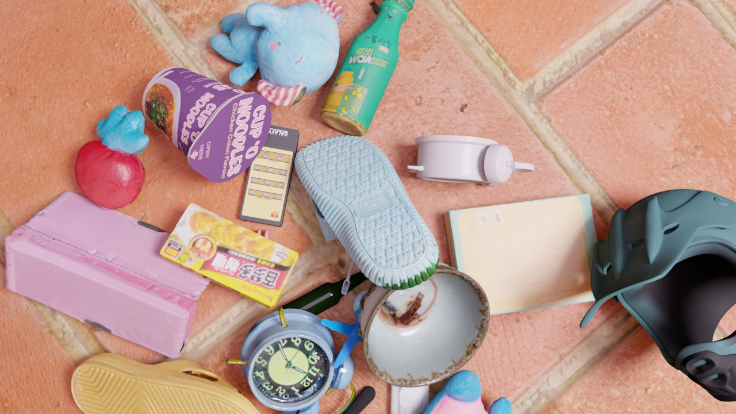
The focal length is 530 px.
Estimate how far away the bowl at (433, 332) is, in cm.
64.8
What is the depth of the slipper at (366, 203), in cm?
64.5
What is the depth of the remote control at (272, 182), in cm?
70.9
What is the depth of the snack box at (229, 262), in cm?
65.6
